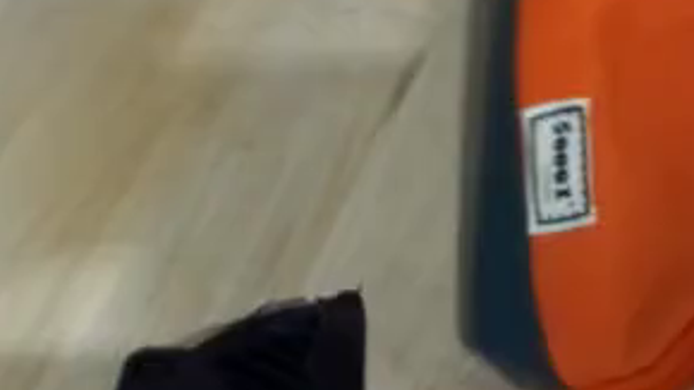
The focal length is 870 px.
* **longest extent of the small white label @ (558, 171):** 3.7 cm
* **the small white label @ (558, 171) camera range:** 23.4 cm
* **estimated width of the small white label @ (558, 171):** 1.7 cm
